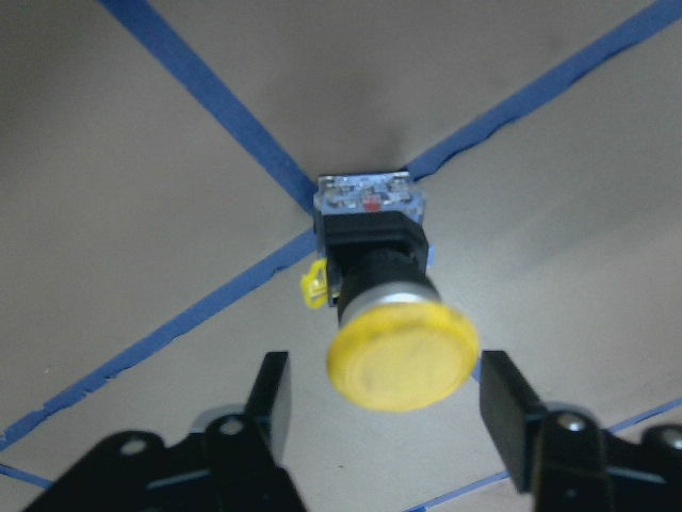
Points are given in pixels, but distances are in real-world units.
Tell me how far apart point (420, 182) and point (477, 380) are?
0.130m

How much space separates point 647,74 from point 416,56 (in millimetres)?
79

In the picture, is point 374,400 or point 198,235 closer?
point 374,400

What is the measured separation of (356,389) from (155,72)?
0.360 ft

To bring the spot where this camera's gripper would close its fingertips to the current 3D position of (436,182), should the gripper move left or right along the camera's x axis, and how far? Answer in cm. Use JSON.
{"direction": "right", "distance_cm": 2.0}

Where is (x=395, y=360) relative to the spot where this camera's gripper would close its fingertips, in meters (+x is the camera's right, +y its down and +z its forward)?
(0.000, -0.012, -0.034)

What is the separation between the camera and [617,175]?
0.622 ft

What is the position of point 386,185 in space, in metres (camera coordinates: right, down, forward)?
(0.013, -0.024, 0.173)

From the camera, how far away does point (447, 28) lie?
0.149 meters

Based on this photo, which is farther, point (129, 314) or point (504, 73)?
point (129, 314)

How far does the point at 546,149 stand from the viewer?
0.589 feet

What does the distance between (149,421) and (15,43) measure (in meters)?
0.189

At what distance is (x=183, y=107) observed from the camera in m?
0.156

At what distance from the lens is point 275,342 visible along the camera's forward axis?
230mm

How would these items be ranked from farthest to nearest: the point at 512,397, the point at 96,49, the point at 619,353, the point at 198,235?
the point at 619,353, the point at 198,235, the point at 96,49, the point at 512,397

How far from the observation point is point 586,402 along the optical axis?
11.43 inches

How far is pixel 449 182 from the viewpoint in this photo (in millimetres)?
184

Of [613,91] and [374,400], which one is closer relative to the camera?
[374,400]

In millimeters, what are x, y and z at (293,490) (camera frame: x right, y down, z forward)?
(-9, 37, 79)

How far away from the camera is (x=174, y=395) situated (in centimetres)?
24.7

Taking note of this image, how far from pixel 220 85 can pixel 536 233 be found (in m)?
0.134

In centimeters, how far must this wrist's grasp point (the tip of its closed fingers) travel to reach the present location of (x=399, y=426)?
14.1

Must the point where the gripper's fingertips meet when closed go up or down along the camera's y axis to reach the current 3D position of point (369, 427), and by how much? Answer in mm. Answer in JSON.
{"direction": "down", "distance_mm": 59}

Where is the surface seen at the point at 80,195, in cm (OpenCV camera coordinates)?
(-9.3, -2.0, 17.2)

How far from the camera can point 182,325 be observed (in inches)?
8.54

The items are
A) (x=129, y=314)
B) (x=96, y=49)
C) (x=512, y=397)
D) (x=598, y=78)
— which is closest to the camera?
(x=512, y=397)

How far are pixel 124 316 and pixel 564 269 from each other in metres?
0.191
